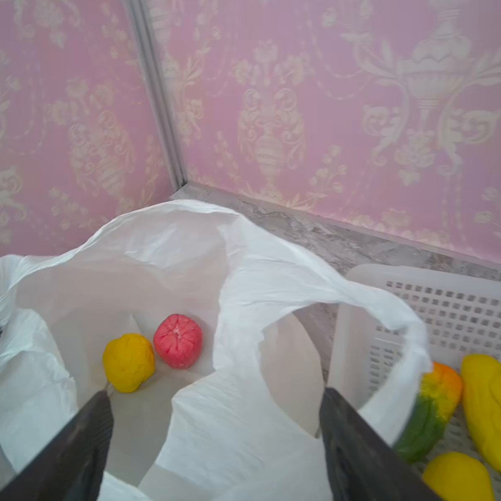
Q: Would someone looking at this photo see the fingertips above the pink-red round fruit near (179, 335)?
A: No
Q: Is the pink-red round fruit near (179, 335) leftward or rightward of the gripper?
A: Left
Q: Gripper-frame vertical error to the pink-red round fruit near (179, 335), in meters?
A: 0.204 meters down
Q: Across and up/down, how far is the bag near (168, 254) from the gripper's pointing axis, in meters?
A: 0.048 meters left, then 0.067 meters down
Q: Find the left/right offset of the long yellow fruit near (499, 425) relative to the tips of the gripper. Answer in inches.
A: 10.9 inches right
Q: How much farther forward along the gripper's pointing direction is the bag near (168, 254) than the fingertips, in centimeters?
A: 22.1 centimeters
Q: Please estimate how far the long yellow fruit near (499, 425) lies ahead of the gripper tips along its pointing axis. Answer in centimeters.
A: 10.2 centimeters
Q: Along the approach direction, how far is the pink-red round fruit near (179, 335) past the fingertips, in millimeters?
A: 245 millimeters
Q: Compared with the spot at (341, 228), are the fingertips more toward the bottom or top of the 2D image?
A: Bottom
